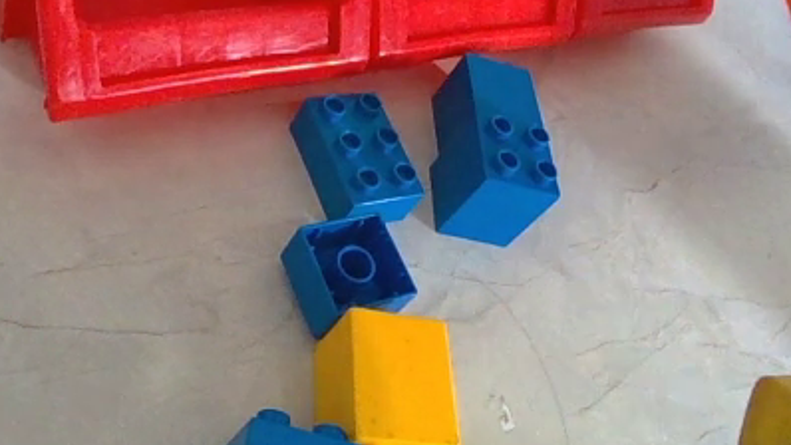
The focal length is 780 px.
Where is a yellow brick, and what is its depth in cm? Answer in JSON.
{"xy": [388, 390], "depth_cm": 21.7}
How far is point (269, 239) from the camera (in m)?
0.269
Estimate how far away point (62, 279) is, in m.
0.232
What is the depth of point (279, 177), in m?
0.287
